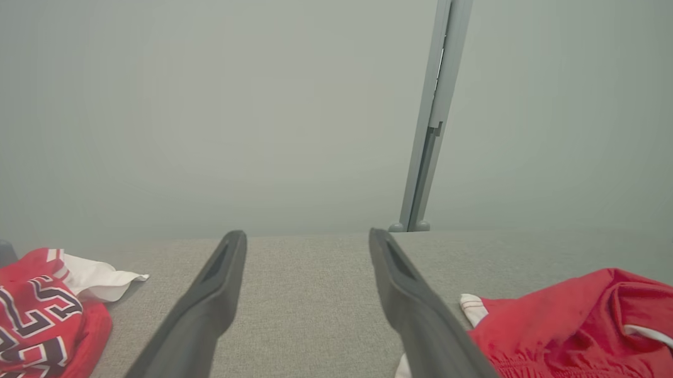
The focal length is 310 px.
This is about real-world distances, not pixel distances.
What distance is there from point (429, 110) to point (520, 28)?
0.25 m

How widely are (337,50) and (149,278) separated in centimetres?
54.2

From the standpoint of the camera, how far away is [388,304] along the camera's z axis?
0.09 metres

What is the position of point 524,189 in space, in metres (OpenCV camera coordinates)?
(0.511, 0.001, 0.875)

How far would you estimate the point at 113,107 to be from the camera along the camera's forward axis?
0.58 m

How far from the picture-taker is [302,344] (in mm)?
273

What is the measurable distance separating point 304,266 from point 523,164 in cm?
71.3

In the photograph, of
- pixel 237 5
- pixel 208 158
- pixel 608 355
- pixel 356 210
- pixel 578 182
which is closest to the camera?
pixel 608 355

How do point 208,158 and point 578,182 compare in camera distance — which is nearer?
point 208,158

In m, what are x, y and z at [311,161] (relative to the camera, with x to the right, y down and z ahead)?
(-0.058, -0.064, 0.721)

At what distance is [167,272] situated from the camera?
36.6cm

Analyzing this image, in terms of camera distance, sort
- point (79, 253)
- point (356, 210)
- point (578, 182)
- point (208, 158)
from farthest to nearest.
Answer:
point (578, 182) > point (356, 210) > point (208, 158) > point (79, 253)

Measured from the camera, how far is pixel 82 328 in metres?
0.24

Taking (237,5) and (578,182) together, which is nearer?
(237,5)

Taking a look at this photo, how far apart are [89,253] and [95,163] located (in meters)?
0.29

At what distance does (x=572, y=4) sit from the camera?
2.333 ft

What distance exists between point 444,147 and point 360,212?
261 mm

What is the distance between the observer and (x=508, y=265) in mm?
430

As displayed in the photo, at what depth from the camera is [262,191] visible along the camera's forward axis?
71.9 centimetres

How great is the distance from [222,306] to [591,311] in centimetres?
33.7

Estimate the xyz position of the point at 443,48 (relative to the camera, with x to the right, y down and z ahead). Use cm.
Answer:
(23.0, -30.4, 70.9)

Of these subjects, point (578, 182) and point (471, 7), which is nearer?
point (471, 7)

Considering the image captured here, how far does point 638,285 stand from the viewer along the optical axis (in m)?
0.28
